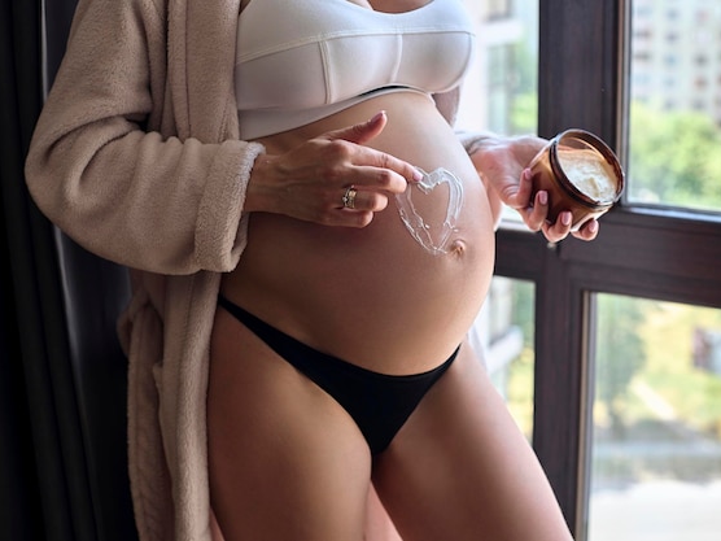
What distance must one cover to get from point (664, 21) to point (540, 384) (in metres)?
0.63

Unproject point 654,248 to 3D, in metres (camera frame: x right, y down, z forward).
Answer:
(0.45, -0.03, 1.53)

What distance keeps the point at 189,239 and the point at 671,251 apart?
0.76 metres

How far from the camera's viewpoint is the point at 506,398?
6.42 feet

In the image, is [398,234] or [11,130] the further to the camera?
[11,130]

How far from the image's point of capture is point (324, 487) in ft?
3.92

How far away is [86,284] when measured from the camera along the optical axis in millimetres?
1559

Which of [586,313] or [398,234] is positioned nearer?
[398,234]

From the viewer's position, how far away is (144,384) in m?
1.37

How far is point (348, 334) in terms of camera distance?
1195 millimetres

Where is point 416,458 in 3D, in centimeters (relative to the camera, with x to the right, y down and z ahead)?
(7, 25, 130)

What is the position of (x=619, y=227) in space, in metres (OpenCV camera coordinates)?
(0.41, -0.07, 1.57)

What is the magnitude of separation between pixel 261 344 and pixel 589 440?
0.75m

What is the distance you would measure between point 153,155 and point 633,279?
31.3 inches

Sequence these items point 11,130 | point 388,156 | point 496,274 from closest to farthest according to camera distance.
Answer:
point 388,156 → point 11,130 → point 496,274

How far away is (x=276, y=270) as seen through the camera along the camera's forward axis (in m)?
1.20

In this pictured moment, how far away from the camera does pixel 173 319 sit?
1284 millimetres

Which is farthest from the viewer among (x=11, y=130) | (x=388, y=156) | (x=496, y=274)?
(x=496, y=274)

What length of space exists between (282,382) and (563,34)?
764 mm

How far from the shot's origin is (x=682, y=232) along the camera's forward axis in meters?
1.50

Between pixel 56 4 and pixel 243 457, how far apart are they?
74cm

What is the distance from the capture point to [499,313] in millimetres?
1912

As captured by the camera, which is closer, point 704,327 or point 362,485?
point 362,485
